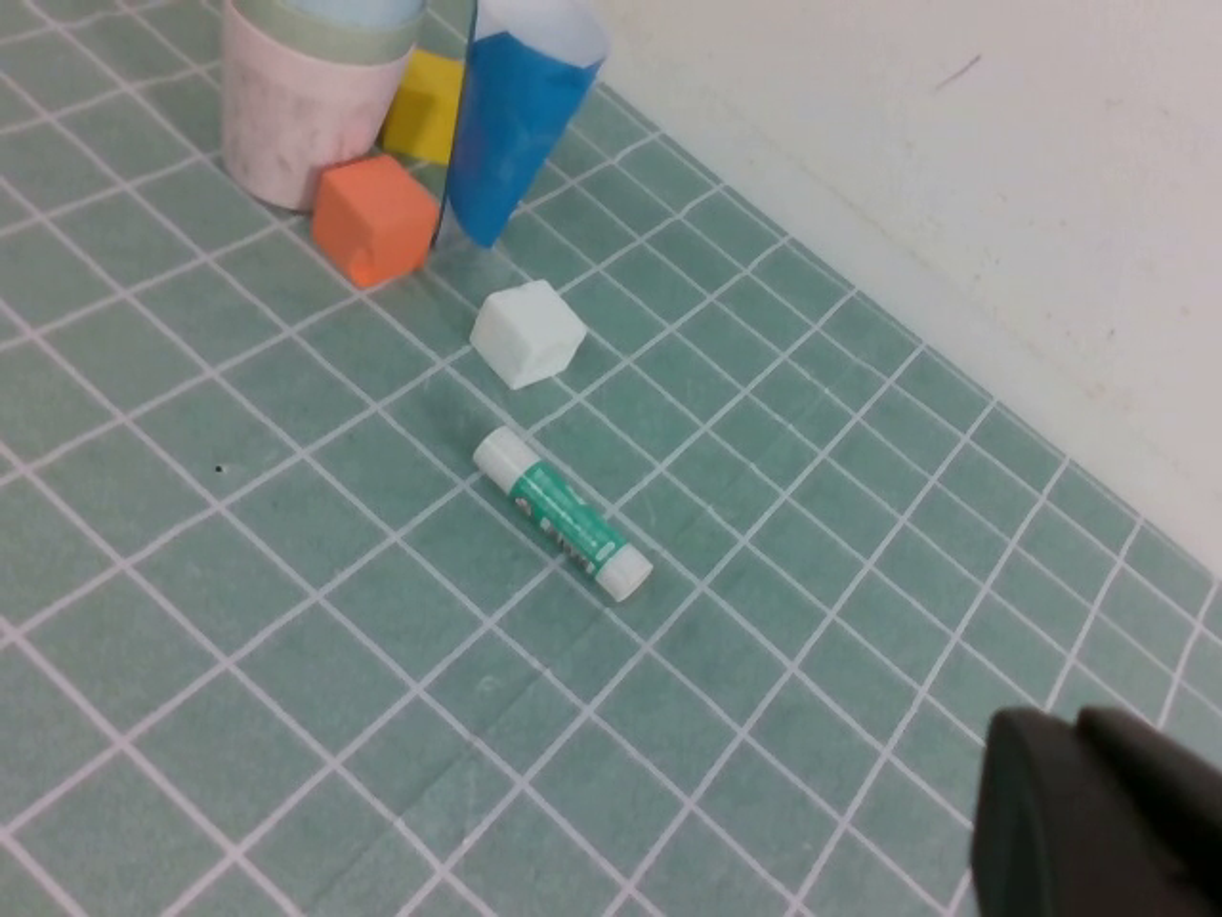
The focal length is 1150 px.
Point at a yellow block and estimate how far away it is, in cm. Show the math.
Pixel: (417, 128)
Endpoints: (413, 155), (439, 57)
Apparent span = √((439 − 413)² + (155 − 57)²) = 101 px
Actual span ≈ 4.7 cm
Distance = focal length × actual span / apparent span = 1150 × 4.7 / 101 = 53.5 cm
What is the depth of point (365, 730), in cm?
38.6
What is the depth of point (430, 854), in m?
0.369
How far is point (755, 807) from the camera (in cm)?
42.7
